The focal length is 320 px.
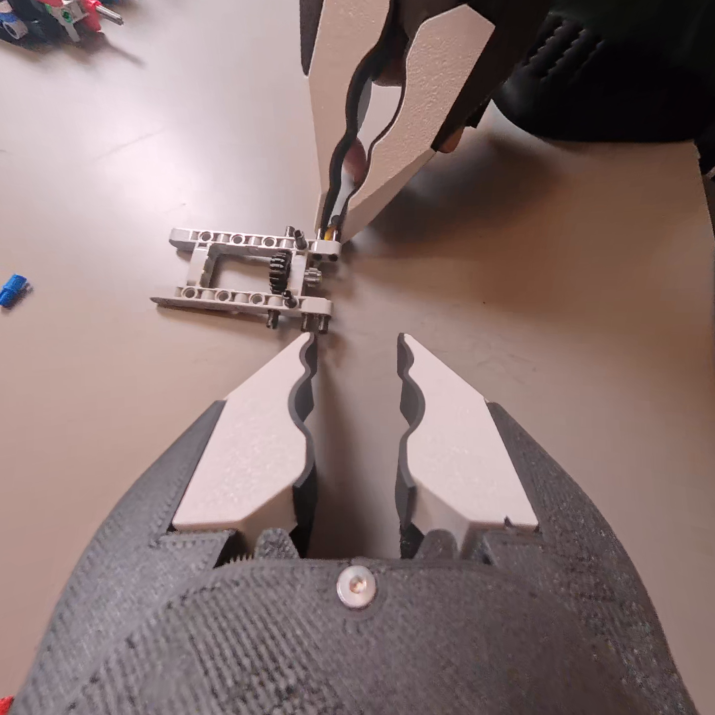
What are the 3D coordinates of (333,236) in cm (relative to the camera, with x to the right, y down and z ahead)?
(-1.3, -6.3, 17.2)

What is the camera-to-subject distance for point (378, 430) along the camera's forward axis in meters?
0.152

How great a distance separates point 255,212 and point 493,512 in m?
0.187

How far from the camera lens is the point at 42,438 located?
133 millimetres

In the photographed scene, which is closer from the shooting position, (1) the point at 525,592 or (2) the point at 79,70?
(1) the point at 525,592

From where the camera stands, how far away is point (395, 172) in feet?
0.484

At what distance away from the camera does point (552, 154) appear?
233mm

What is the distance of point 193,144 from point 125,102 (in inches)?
2.01

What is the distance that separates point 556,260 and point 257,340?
0.609ft

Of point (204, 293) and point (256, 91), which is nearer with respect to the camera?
point (204, 293)

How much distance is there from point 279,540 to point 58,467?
0.130 meters

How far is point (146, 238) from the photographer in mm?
171

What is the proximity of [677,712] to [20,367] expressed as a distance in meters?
0.219

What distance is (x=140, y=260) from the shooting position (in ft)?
0.546

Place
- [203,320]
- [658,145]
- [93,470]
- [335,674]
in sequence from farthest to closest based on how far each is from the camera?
[658,145] → [203,320] → [93,470] → [335,674]

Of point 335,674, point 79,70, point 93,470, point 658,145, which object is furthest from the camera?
point 658,145

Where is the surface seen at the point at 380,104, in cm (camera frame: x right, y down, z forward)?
(1.6, -17.5, 22.9)

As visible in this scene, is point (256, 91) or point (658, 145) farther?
point (658, 145)

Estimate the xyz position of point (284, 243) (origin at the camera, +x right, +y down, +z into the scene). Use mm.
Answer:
(-37, -57, 165)

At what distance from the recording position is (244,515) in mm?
63

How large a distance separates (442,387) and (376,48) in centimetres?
13.6

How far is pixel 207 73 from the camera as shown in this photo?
0.712 ft

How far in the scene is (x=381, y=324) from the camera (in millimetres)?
171
